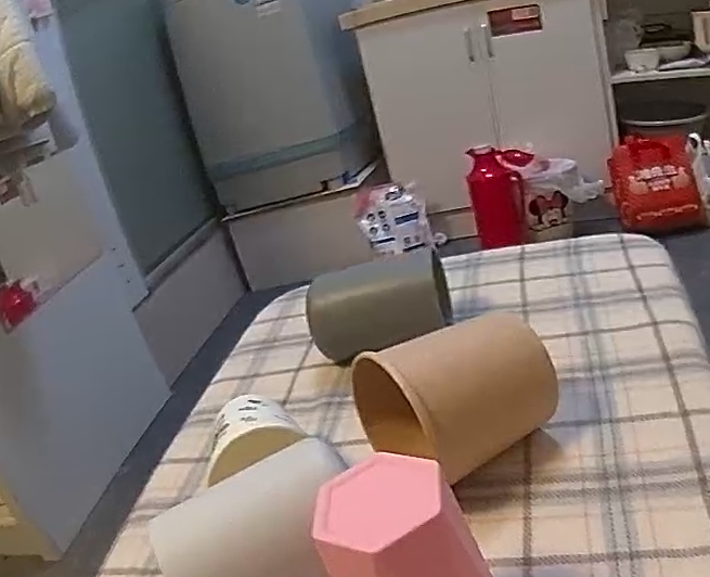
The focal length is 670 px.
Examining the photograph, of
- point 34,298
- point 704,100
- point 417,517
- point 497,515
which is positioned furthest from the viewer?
point 704,100

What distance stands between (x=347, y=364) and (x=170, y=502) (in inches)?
6.91

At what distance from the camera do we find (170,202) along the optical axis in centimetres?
207.2

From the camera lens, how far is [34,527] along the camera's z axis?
1283mm

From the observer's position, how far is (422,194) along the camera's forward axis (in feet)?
7.019

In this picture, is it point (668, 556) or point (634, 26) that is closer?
point (668, 556)

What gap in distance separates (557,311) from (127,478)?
4.289ft

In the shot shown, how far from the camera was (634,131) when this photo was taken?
191.1 cm

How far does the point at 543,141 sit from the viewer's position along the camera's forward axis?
77.04 inches

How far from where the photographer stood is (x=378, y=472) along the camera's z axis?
0.244m

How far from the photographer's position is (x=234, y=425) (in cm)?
37.1

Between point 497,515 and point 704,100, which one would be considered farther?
point 704,100

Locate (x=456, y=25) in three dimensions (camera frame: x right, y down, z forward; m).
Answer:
(0.259, -0.795, 1.886)

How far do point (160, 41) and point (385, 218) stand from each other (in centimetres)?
98.7

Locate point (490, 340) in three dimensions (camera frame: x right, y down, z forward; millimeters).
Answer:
(72, 27, 350)

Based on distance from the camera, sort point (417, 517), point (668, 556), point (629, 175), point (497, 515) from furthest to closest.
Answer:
1. point (629, 175)
2. point (497, 515)
3. point (668, 556)
4. point (417, 517)

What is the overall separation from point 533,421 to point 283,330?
32.4cm

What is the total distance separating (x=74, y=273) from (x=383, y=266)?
1289 mm

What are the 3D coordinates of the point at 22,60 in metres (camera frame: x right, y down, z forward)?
(-0.639, -0.440, 1.086)

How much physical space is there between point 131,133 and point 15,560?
1199 mm

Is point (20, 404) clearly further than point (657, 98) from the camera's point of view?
No

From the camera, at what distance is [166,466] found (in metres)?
0.479

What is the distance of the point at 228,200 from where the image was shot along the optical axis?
2237 millimetres
